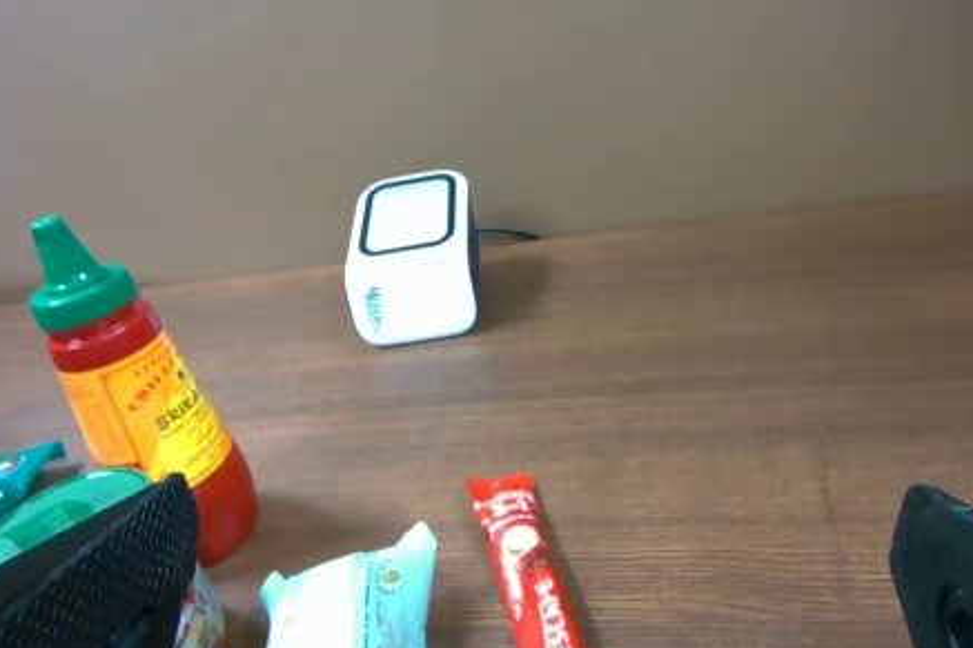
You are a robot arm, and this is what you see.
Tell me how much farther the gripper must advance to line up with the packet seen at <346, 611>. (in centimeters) ~11.6 cm
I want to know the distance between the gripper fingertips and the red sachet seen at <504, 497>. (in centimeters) ~26.7 cm
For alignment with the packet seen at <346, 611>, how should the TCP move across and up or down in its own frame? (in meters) 0.075 m to the left, 0.161 m down
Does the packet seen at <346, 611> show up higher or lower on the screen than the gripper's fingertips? lower
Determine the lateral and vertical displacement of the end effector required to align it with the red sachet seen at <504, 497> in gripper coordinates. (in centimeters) 2.1 cm to the left, 18.0 cm down
